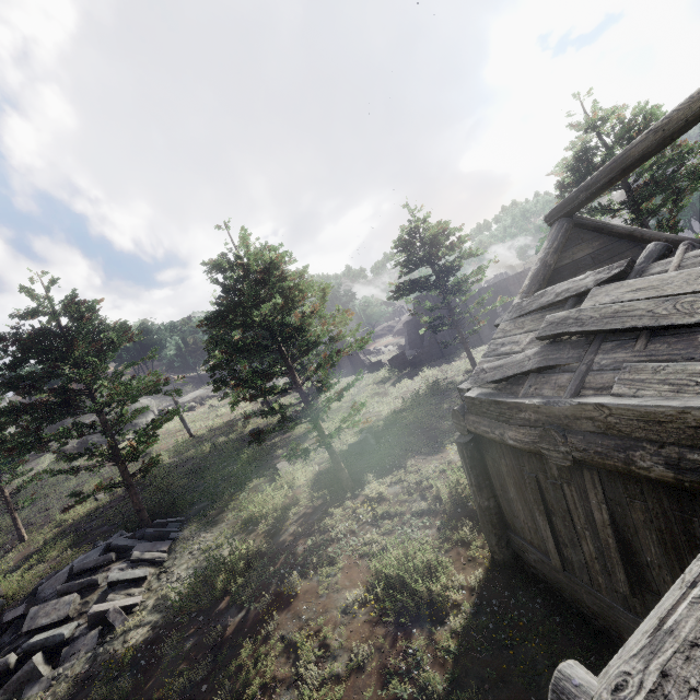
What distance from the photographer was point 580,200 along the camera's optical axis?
25.3 ft

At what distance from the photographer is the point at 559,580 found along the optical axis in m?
5.77

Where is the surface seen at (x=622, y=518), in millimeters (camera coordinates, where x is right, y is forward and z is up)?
(3265, 4188, -2022)

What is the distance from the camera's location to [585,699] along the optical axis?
178cm

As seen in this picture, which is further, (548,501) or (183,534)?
(183,534)

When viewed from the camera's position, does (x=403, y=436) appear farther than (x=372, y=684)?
Yes

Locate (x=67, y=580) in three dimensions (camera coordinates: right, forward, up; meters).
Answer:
(-9.40, 11.64, -7.66)

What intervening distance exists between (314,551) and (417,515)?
2931 millimetres

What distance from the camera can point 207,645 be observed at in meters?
7.82

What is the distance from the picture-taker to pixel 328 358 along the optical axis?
10.3m

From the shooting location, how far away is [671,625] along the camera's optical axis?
1.82m

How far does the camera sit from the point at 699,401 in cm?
303

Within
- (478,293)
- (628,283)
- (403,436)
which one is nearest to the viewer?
(628,283)

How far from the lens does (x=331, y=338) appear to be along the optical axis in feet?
40.0

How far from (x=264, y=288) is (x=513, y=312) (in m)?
7.96

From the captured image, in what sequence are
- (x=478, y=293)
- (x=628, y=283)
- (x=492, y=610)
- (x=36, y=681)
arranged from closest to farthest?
(x=628, y=283) < (x=492, y=610) < (x=36, y=681) < (x=478, y=293)

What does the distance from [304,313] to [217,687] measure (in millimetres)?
8681

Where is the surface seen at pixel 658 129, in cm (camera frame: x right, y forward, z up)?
(519, 588, 370)

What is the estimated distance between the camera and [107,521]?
1769cm

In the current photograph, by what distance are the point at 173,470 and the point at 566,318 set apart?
2337cm

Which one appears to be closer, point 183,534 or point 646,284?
point 646,284

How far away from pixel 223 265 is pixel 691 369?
35.6 ft

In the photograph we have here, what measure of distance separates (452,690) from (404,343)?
42144mm
